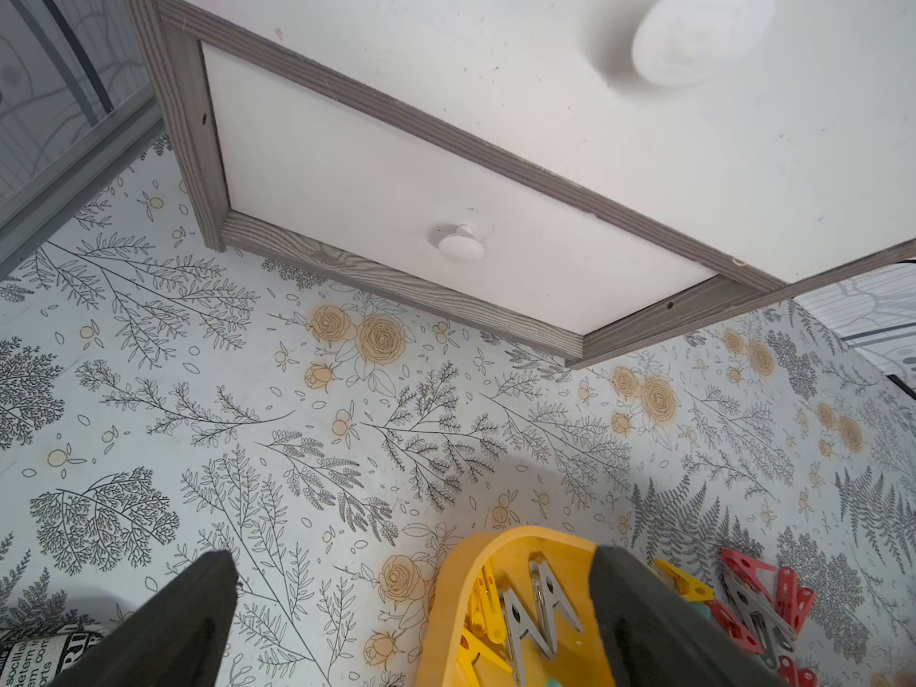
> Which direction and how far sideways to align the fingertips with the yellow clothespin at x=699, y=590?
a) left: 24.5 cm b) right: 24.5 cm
b) right: 24.5 cm
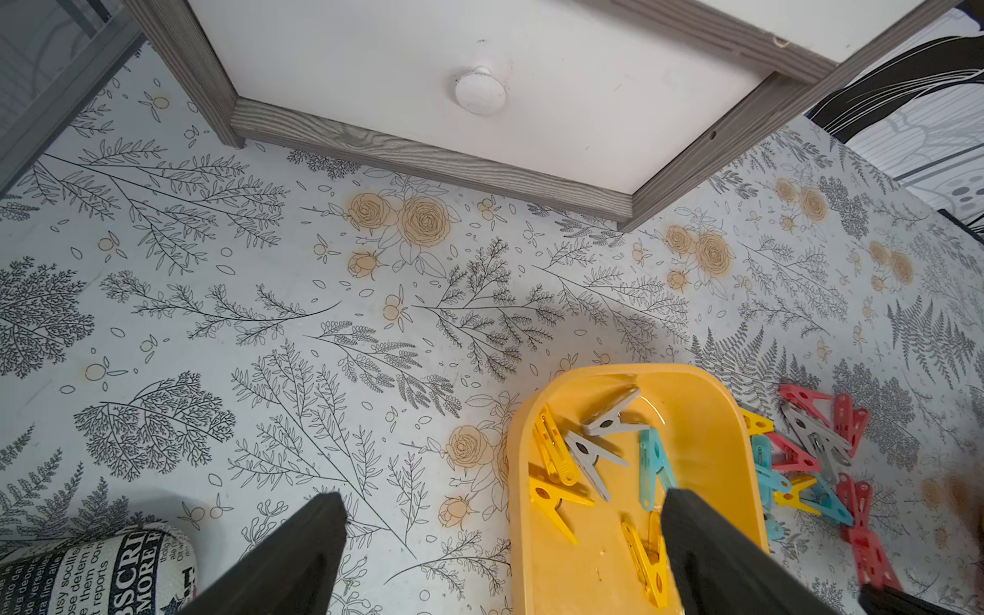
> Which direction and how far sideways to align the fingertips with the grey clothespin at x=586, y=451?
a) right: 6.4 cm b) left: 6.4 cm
a) right: 6.4 cm
